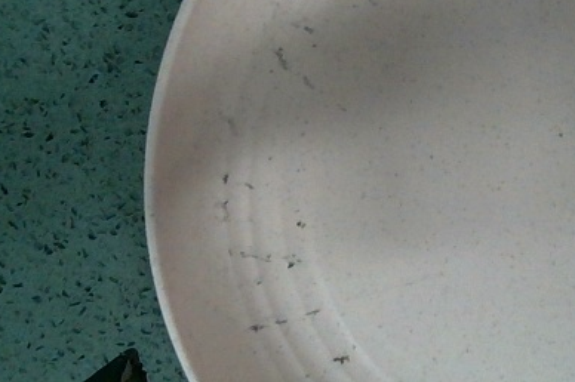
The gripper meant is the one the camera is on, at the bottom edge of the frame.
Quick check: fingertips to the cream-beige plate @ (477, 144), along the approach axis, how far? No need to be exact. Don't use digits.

Three inches.

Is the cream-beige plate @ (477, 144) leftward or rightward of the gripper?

Right.

